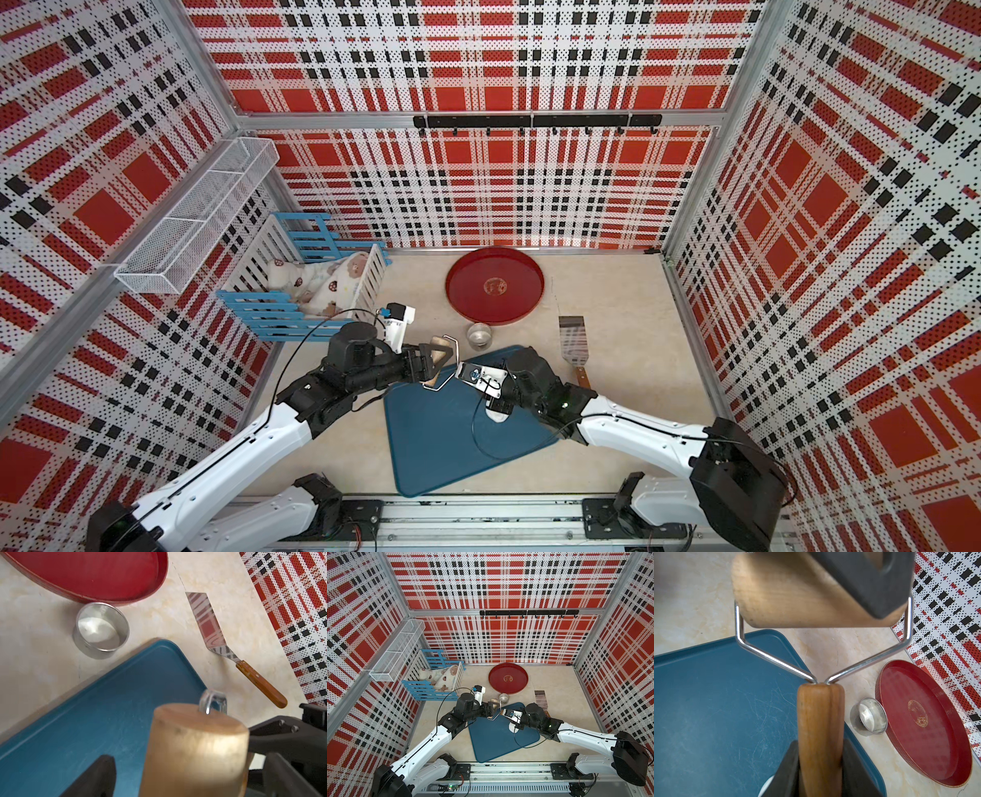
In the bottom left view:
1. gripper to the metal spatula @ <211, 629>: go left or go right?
I'd say right.
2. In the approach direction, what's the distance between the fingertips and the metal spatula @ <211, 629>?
It's 38.8 centimeters.
